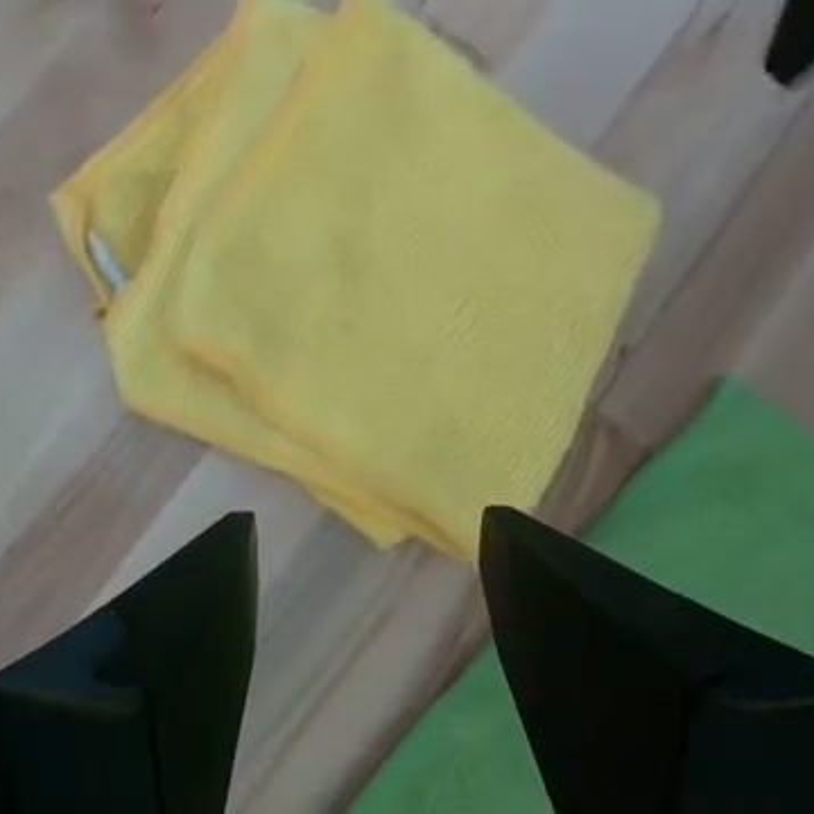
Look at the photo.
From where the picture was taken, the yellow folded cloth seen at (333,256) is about 0.258 metres away.
